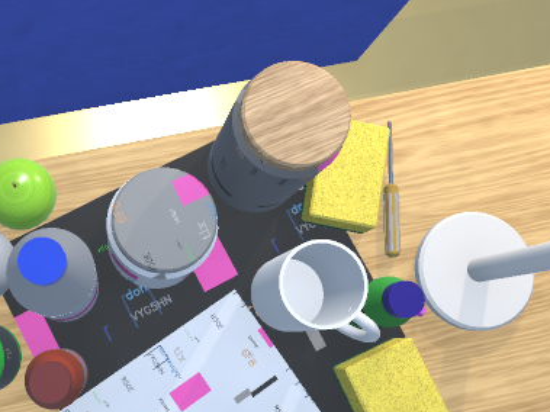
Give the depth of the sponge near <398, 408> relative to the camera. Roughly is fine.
57 centimeters
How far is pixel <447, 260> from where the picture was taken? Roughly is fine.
64 centimeters
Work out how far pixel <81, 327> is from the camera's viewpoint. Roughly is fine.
55 centimeters
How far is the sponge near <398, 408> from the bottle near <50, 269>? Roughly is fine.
34 centimeters
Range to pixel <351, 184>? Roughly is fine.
61 centimeters
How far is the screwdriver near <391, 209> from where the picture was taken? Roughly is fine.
64 centimeters
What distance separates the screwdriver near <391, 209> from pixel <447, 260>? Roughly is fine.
7 centimeters
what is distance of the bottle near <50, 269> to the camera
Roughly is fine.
37 centimeters
